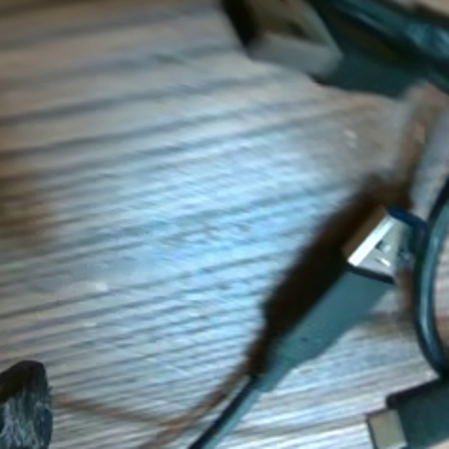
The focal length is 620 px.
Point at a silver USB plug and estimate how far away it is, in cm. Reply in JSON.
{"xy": [376, 249], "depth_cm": 11.6}
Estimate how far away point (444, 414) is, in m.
0.137
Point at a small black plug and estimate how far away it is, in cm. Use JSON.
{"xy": [408, 421], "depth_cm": 13.8}
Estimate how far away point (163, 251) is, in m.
0.113
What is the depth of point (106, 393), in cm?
13.0
